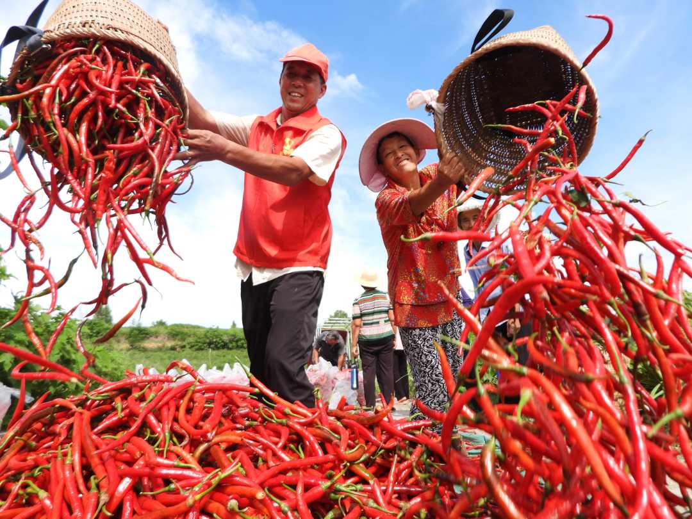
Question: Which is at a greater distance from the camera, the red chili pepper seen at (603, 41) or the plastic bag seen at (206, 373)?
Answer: The plastic bag.

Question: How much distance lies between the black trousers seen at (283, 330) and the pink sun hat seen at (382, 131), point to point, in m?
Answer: Around 1.162 m.

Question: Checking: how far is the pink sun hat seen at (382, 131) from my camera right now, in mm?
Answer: Around 2873 mm.

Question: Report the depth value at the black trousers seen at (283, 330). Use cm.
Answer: Around 239.2 cm.

